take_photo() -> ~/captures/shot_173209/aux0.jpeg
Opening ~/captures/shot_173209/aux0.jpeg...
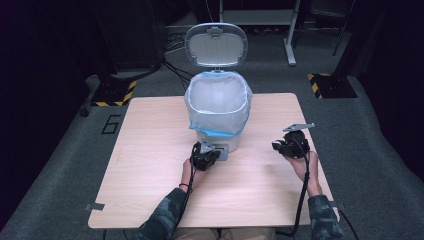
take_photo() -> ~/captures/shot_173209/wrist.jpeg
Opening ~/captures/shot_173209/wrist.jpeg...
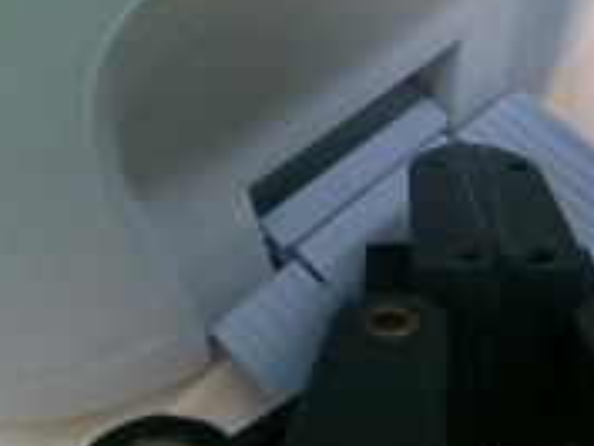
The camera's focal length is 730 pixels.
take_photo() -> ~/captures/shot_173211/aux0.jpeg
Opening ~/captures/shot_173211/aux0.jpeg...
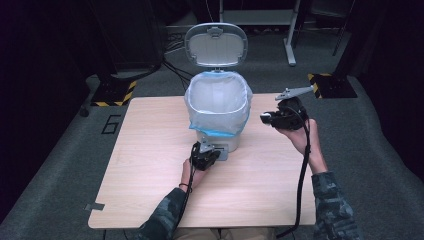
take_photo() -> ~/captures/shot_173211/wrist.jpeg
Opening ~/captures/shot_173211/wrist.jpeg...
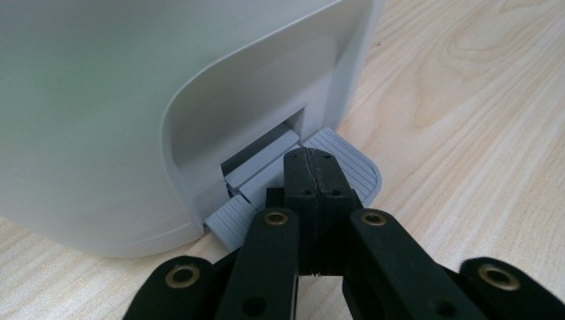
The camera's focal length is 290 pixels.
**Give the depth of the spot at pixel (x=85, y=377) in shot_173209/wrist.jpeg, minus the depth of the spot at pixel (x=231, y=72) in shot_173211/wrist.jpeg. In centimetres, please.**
3.3

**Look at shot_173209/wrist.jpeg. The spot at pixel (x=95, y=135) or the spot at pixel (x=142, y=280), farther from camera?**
spot at pixel (x=142, y=280)

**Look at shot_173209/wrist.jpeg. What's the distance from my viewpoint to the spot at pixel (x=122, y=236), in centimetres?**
7.8

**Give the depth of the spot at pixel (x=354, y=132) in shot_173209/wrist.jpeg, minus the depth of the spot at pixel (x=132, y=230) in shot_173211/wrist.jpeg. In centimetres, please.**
4.2

